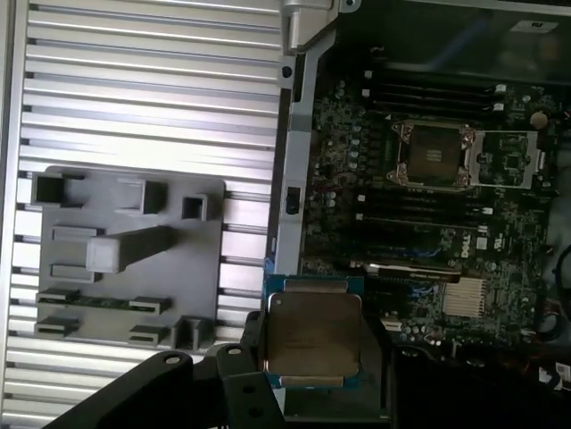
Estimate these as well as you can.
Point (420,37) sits 320 mm from the camera.
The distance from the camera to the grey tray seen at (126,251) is 302 mm.
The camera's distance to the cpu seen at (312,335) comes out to 158 mm.
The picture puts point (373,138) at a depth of 396 mm.
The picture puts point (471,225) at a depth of 402 mm.
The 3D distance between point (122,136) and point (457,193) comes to 402 mm.
